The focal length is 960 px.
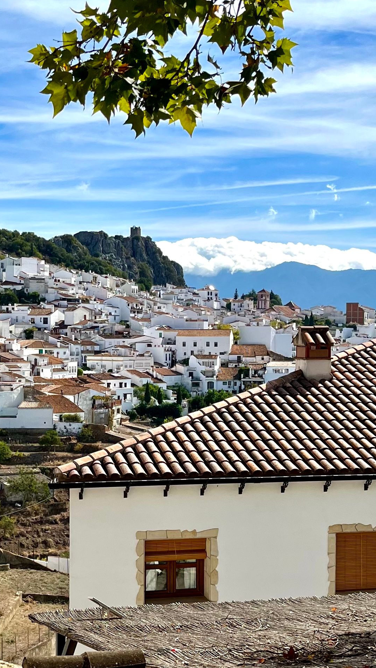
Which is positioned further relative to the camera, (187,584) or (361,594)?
(187,584)

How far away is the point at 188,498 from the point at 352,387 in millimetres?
3225

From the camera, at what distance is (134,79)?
4071mm

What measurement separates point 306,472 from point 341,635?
15.4 ft

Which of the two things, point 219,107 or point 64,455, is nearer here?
point 219,107

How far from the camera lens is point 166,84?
13.6ft

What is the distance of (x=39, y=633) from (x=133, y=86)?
147ft

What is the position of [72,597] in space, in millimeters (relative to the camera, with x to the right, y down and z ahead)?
(-1157, 2646, 9543)

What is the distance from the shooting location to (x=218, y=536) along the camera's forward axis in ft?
32.5

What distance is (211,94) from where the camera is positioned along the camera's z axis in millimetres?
4346

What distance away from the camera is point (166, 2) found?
12.1ft

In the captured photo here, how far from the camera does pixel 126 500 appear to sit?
964 cm

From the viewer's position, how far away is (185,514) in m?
9.81

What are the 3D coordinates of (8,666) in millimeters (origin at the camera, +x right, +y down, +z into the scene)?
(-6062, 11228, 31922)

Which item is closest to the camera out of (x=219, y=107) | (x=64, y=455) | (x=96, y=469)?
(x=219, y=107)

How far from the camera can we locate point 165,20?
3.79 metres

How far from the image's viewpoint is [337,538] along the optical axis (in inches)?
407

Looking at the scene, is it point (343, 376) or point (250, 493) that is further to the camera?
point (343, 376)

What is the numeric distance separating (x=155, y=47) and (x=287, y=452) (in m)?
6.84

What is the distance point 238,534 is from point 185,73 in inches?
259

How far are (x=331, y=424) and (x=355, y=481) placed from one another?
3.21 ft

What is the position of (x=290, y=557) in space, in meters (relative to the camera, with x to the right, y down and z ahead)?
(1.07, 2.34, 10.14)

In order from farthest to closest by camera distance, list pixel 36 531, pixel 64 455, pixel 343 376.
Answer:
pixel 64 455
pixel 36 531
pixel 343 376
